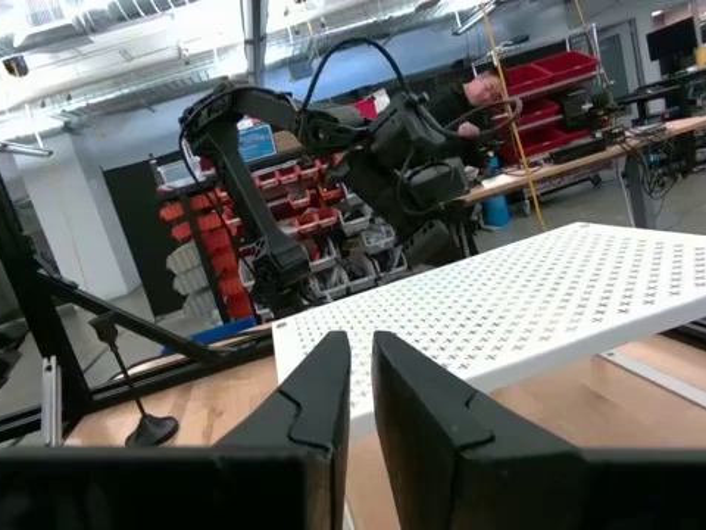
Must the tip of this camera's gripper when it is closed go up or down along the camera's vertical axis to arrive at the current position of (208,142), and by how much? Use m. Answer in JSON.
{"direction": "up", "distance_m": 0.207}

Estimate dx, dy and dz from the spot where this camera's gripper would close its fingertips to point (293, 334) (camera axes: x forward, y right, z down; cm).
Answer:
(28.2, -5.1, 3.9)

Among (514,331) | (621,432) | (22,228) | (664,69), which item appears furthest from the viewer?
(664,69)

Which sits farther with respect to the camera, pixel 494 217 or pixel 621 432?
pixel 494 217

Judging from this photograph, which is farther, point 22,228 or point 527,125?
point 527,125

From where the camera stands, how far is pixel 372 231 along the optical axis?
2.423 metres

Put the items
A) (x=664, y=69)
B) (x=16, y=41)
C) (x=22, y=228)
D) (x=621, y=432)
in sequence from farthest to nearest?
(x=664, y=69) > (x=16, y=41) > (x=22, y=228) > (x=621, y=432)

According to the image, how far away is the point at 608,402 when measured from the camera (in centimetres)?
42.7

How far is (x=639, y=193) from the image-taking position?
9.326 ft

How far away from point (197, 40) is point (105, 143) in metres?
1.440

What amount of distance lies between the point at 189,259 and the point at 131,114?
2.529 metres

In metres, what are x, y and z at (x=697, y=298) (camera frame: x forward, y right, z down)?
(0.272, 0.185, 0.018)

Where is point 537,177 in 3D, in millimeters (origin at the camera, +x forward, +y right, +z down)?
(2421, 898, -430)

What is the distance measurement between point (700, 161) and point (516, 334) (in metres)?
4.837

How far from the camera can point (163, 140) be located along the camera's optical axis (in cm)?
460.1

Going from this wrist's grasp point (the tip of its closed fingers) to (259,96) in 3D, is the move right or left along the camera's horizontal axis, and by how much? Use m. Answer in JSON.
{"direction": "left", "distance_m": 0.130}

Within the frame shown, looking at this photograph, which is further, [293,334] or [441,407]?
[293,334]

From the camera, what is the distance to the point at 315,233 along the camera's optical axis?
2.426 metres

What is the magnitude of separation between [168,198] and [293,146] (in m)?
0.892

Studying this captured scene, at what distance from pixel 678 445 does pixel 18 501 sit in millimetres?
430

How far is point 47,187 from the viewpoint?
4430 millimetres

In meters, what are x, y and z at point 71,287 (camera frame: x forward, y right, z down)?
(0.687, -0.430, 0.035)

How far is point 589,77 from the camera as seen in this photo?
3790mm

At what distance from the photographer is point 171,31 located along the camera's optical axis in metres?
3.784

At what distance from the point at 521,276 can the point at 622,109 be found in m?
4.034

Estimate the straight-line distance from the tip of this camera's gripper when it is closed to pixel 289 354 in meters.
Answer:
0.251

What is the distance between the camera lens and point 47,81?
12.250 ft
